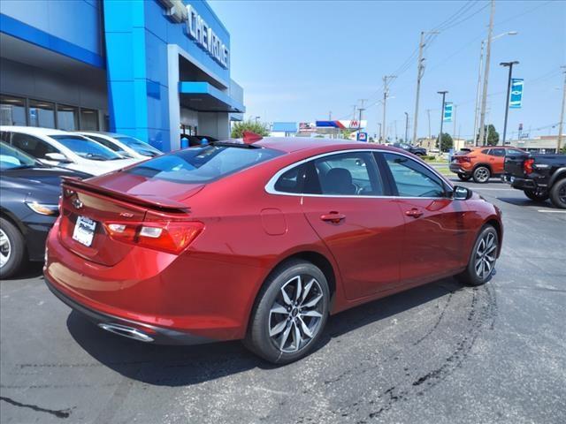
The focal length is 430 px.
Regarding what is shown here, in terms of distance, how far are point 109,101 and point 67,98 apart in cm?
360

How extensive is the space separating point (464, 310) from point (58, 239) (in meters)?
3.61

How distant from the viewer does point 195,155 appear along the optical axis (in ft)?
11.8

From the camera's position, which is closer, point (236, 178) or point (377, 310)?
point (236, 178)

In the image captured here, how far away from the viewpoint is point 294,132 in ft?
222

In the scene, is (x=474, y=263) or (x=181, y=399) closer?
(x=181, y=399)

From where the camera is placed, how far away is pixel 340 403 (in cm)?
263

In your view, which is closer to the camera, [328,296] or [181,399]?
[181,399]

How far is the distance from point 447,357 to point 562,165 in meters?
9.77

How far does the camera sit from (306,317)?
310 centimetres

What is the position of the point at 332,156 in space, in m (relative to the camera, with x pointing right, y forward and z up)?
(0.40, 3.45, 0.45)

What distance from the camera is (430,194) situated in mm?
4137

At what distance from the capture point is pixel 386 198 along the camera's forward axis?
363 cm

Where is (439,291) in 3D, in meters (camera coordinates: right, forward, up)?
(1.69, 4.63, -0.87)

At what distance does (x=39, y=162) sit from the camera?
233 inches

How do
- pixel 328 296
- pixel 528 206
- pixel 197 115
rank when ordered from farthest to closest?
pixel 197 115, pixel 528 206, pixel 328 296

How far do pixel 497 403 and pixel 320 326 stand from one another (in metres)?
1.22

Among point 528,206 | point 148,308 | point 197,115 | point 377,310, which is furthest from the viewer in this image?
point 197,115

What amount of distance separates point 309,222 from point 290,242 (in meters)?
0.24

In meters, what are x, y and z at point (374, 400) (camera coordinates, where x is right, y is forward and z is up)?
(0.57, 2.66, -1.17)

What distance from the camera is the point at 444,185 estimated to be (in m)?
4.31

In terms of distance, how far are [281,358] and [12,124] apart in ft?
52.1

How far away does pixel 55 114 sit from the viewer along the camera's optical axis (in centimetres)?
1742
